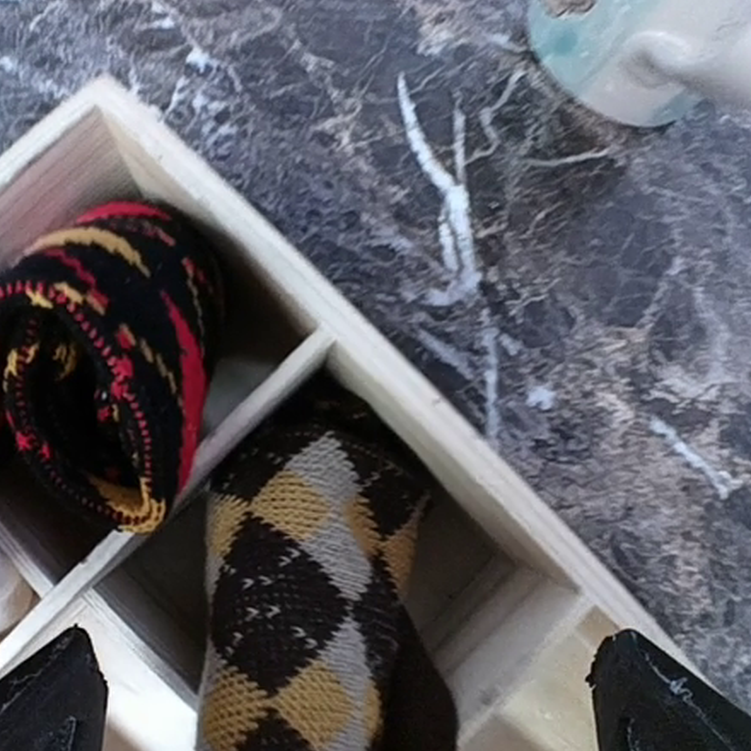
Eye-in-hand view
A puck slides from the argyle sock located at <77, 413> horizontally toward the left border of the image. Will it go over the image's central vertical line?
No.
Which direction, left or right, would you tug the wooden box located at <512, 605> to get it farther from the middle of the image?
Right.
